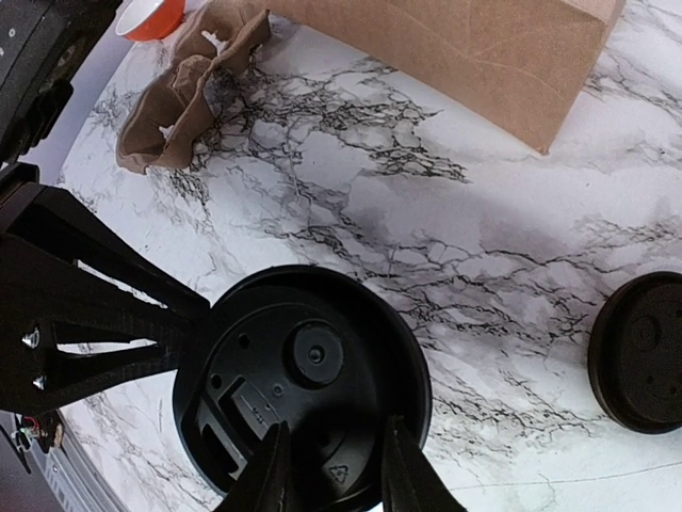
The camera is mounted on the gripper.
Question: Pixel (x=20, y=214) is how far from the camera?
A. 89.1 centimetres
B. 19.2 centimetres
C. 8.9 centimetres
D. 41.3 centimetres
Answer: C. 8.9 centimetres

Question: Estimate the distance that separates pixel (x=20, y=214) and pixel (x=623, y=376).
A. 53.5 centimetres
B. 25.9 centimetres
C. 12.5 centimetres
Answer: B. 25.9 centimetres

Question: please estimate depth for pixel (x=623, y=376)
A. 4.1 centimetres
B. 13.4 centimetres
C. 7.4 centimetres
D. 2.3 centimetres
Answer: B. 13.4 centimetres

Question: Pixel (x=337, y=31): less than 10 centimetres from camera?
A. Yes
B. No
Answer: B. No

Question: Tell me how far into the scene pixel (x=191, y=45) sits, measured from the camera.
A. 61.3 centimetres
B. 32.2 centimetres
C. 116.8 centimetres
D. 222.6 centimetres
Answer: B. 32.2 centimetres

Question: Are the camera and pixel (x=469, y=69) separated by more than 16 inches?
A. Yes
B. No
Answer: B. No

